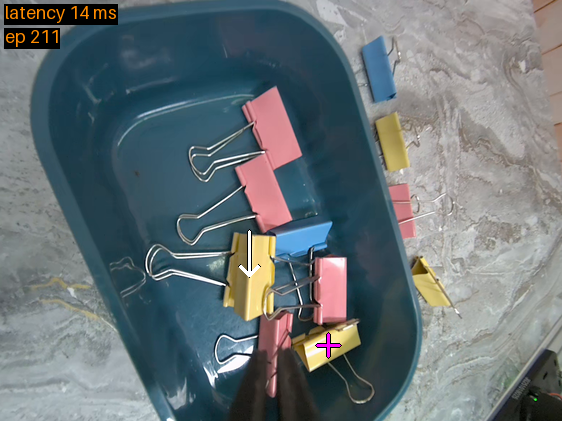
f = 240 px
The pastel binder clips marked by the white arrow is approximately 3.3 cm in width.
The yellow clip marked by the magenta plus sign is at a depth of 18.5 cm.
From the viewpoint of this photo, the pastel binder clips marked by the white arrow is 15.2 cm away.
